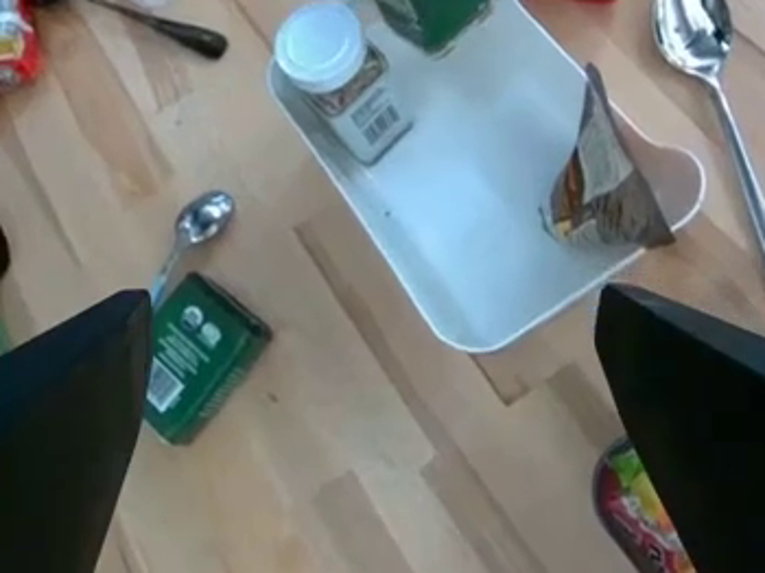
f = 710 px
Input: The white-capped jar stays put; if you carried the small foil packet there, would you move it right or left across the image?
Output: Left.
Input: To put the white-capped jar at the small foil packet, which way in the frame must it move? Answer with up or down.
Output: Down.
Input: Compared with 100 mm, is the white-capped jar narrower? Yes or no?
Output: Yes.
